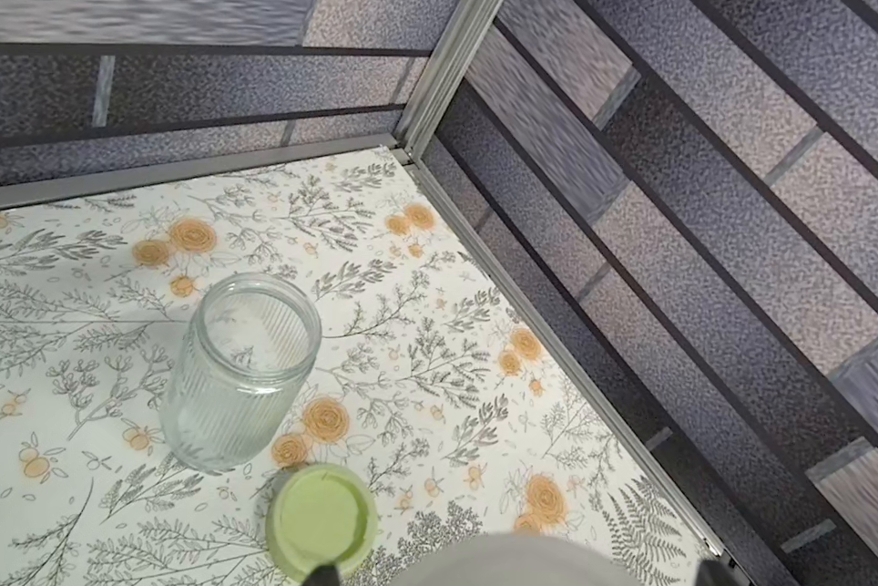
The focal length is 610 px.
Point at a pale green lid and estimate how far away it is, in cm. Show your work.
Position in the image: (321, 523)
Edge pixels: (267, 527), (376, 514)
Span in pixels = √((376 − 267)² + (527 − 514)²) = 110 px
Physical span ≈ 7.9 cm
Distance = focal length × physical span / span in pixels = 610 × 7.9 / 110 = 43.8 cm
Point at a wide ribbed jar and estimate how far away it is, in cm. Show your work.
Position in the image: (248, 352)
Edge pixels: (186, 464), (285, 281)
Span in pixels = √((285 − 186)² + (464 − 281)²) = 208 px
Physical span ≈ 13.4 cm
Distance = focal length × physical span / span in pixels = 610 × 13.4 / 208 = 39.3 cm
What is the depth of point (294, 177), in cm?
68.3
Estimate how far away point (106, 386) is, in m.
0.444
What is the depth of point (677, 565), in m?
0.625
